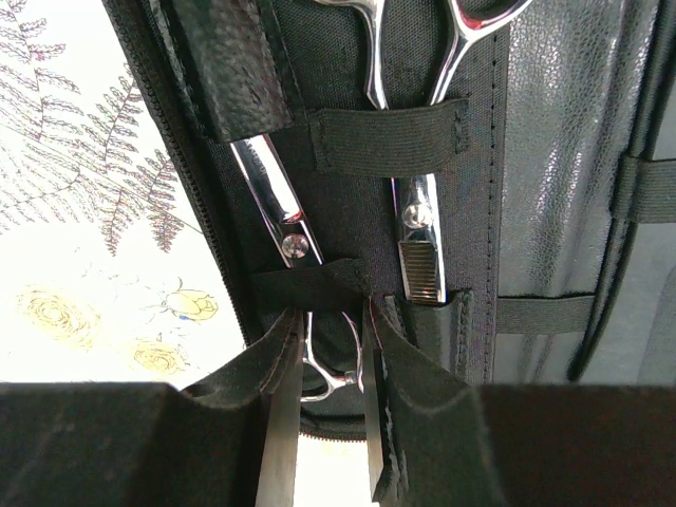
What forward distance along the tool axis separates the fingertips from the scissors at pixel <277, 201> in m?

0.007 m

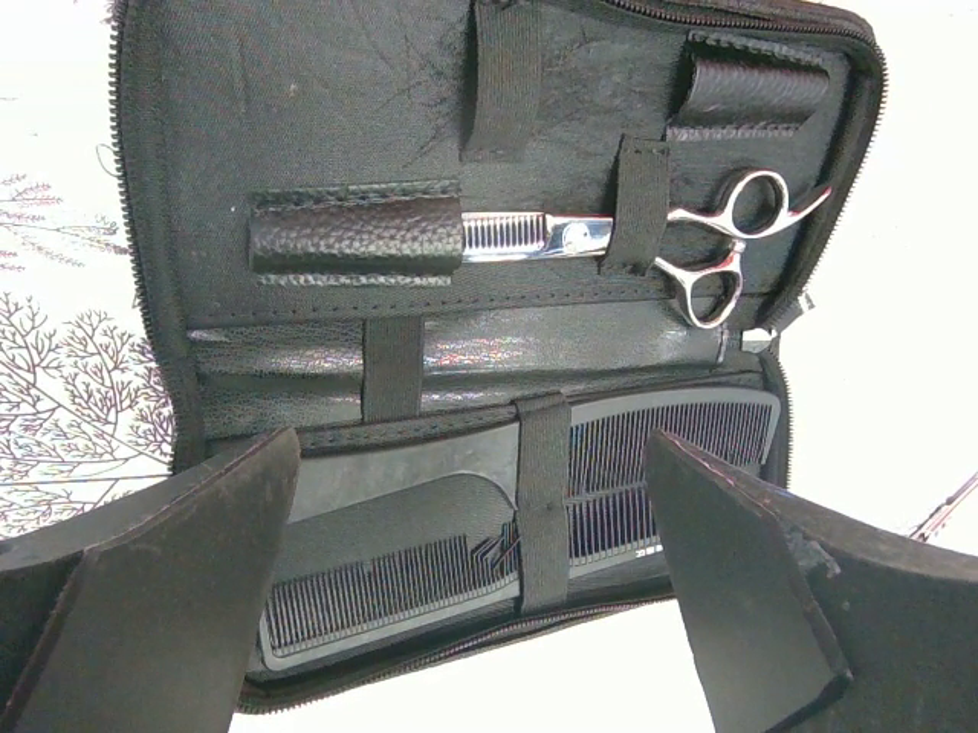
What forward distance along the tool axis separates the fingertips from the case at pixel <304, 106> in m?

0.058 m

